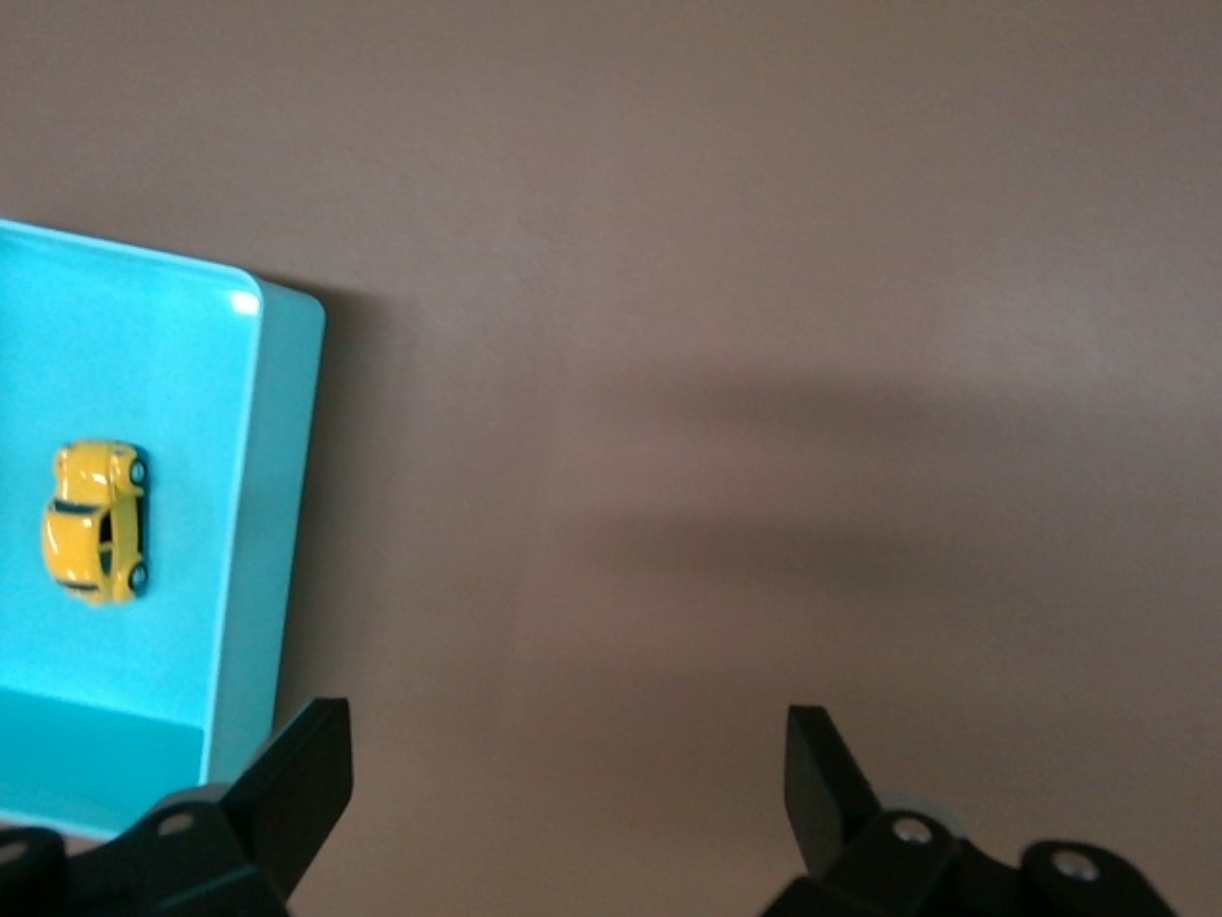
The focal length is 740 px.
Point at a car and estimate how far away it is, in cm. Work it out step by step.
Location: (94, 520)
Endpoints: (92, 442), (92, 602)
Size in pixels = 602 - 442 = 160 px
Actual size ≈ 10.1 cm
Distance = focal length × actual size / size in pixels = 740 × 10.1 / 160 = 46.7 cm
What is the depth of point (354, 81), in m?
0.433
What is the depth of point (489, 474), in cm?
46.8
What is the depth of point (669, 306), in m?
0.447
